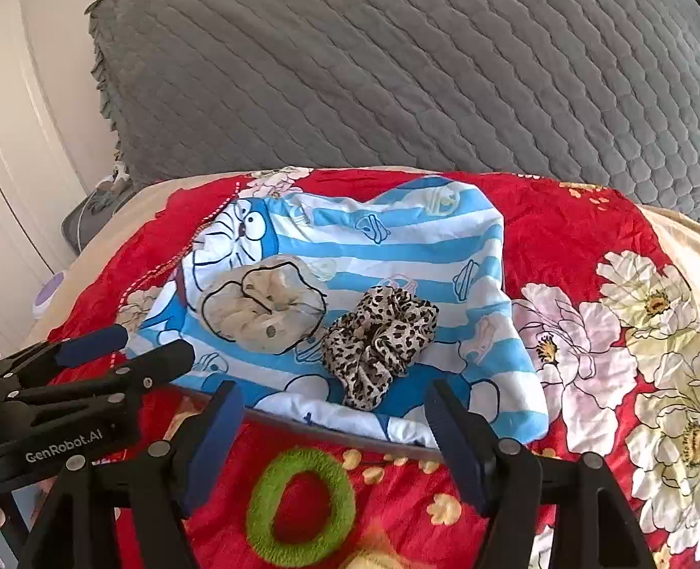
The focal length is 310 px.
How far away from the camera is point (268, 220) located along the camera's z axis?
353 mm

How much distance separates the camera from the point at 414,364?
0.228 m

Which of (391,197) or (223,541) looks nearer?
(223,541)

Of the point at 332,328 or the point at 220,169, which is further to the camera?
the point at 220,169

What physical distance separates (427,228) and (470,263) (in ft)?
0.172

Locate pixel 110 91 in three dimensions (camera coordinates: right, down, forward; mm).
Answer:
(-597, -509, 504)

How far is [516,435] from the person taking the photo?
0.129 metres

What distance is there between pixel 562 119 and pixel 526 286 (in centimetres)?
35.2

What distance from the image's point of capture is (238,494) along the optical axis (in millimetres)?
174

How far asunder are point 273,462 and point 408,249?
0.224 metres

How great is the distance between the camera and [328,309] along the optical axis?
277mm

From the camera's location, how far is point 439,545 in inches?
5.29

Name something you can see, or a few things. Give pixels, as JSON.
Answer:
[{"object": "green ring", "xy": [299, 506]}]

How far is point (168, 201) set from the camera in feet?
1.657

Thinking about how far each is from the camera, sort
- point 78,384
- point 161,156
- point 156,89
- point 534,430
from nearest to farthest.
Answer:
point 78,384 → point 534,430 → point 156,89 → point 161,156

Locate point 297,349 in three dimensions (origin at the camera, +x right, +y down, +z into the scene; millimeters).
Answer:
(-44, 54, 256)

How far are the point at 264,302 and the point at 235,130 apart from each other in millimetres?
450

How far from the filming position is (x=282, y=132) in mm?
519
